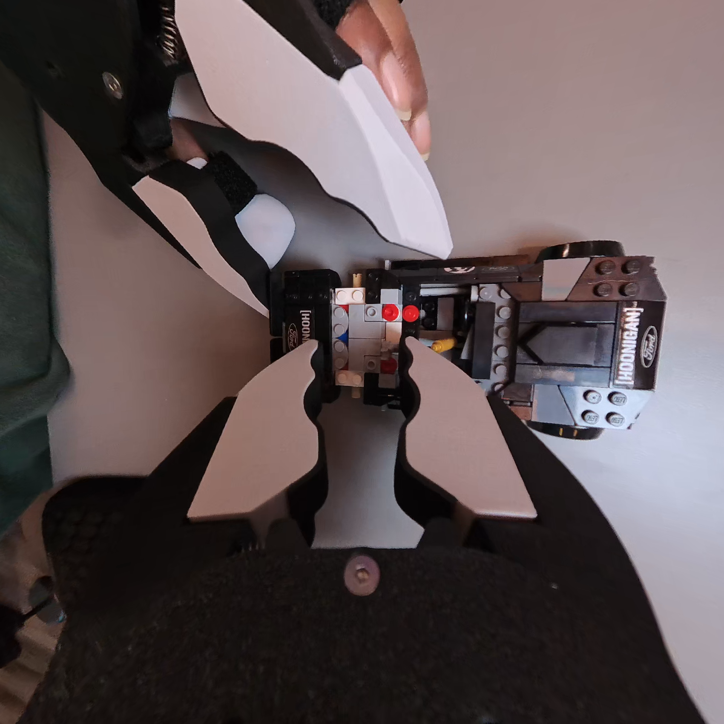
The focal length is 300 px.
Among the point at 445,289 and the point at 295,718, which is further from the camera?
the point at 445,289

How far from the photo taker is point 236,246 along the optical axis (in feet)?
0.455

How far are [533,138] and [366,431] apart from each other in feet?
0.537

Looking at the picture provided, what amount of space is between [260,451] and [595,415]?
0.395 ft

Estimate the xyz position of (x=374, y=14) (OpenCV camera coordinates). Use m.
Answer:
(0.003, -0.092, 0.081)

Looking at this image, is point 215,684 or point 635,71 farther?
point 635,71

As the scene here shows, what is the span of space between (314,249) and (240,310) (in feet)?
0.202

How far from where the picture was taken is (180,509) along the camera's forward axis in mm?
63

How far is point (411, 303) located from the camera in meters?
0.143

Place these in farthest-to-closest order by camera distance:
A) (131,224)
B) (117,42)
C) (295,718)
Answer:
(131,224)
(117,42)
(295,718)

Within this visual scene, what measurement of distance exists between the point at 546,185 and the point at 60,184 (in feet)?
1.044

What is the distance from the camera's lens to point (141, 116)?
100mm

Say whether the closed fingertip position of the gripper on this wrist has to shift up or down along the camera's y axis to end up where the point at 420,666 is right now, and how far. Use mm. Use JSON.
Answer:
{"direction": "down", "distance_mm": 49}

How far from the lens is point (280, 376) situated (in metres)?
0.102

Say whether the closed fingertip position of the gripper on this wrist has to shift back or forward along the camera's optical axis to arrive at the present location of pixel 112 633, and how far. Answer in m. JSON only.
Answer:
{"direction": "back", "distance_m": 0.098}

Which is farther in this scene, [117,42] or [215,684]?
[117,42]

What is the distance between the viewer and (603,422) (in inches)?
4.52

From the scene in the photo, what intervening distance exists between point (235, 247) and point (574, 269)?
14.0cm

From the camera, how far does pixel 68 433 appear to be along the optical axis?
0.250 metres

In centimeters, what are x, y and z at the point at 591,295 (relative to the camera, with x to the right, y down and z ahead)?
(8.5, -2.5, 11.2)

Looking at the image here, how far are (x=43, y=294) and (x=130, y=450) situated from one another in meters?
0.135

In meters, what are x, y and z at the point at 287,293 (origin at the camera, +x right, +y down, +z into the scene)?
(-0.036, -0.034, 0.149)

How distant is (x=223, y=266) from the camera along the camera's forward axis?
0.139 meters

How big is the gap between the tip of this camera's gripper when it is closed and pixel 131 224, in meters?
0.189

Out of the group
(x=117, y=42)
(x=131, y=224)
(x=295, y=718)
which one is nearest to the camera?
(x=295, y=718)

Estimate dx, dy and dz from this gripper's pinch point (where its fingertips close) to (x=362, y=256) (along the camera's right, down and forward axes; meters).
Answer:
(0.001, -0.049, 0.020)

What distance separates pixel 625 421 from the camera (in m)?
0.113
